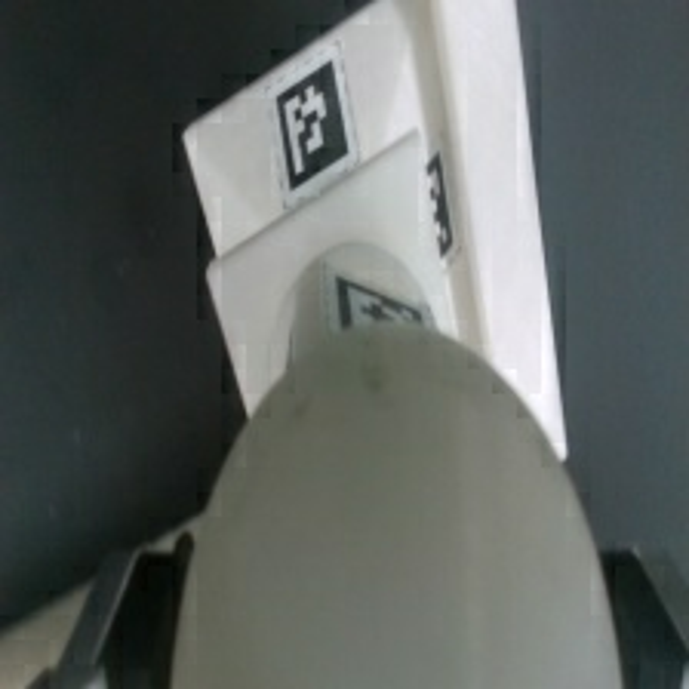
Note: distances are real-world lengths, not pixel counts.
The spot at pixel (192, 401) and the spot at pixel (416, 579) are 6 inches apart.
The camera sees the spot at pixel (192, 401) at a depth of 8 inches.
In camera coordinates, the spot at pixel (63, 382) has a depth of 8 inches.
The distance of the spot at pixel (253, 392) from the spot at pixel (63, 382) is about 4 inches.
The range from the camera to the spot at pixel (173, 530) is 9 inches.
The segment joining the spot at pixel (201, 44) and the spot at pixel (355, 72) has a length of 2 inches.
